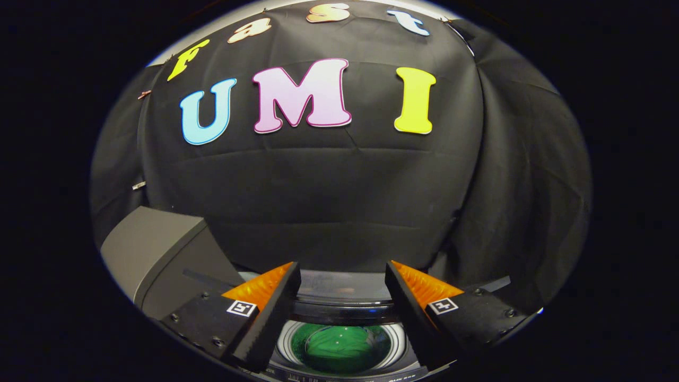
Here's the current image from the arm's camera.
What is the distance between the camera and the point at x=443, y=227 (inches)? 28.7 in
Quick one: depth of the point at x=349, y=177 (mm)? 615 mm
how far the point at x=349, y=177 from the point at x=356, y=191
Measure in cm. 6.8 cm
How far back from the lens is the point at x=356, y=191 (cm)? 64.1 cm
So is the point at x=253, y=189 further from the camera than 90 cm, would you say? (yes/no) no
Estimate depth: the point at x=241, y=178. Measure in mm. 612 mm
